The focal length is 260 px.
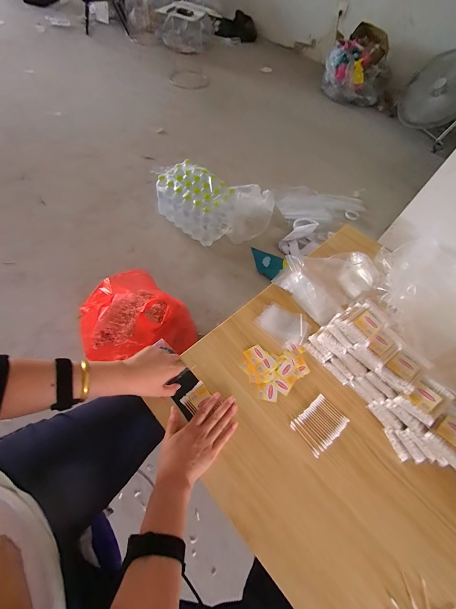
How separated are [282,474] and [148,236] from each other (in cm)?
125.6

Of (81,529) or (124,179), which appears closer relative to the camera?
(81,529)

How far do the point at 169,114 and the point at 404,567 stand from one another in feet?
8.141

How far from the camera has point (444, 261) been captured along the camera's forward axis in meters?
0.610

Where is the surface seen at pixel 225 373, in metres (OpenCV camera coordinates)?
(-0.005, 0.150, 0.562)

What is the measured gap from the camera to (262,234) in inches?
58.31

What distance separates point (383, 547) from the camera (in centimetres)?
43.2

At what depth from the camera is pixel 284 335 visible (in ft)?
1.995

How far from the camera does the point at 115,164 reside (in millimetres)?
1756

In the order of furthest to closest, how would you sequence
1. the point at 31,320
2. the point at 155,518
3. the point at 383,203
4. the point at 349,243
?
the point at 383,203 > the point at 31,320 > the point at 349,243 > the point at 155,518

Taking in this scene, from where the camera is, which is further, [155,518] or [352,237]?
[352,237]

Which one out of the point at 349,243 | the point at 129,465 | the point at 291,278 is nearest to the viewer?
the point at 129,465

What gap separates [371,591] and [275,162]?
2691 millimetres

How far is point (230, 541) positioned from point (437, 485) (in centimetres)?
69.4

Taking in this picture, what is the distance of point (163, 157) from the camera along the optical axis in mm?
1851

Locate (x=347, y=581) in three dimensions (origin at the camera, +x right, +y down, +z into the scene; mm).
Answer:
(199, 460, 429)

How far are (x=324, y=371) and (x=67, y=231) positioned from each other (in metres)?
1.429

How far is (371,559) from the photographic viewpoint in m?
0.428

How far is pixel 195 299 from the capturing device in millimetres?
1260

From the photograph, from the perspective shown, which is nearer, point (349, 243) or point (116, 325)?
point (349, 243)

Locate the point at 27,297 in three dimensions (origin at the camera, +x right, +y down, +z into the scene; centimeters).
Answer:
(-92.0, -3.3, 118.6)

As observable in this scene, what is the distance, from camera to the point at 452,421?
437 mm

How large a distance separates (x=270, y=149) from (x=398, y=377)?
2.590 m
